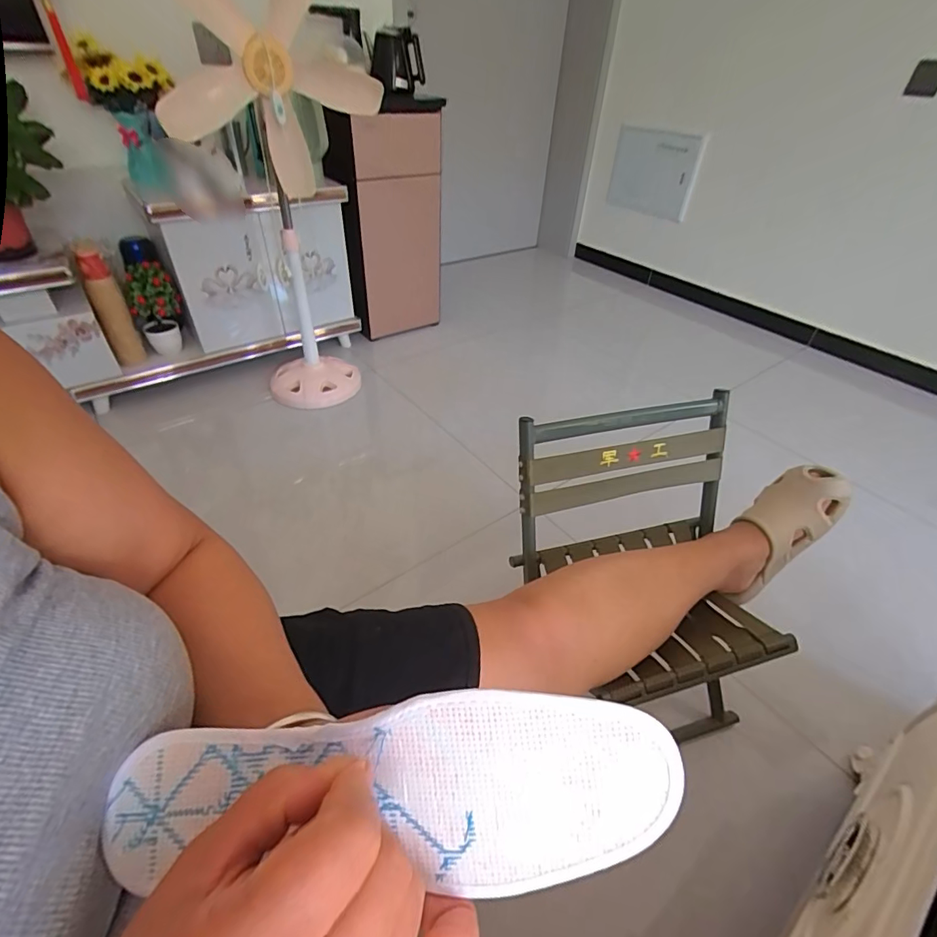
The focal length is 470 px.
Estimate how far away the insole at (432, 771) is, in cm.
20.6
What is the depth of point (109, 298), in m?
1.242
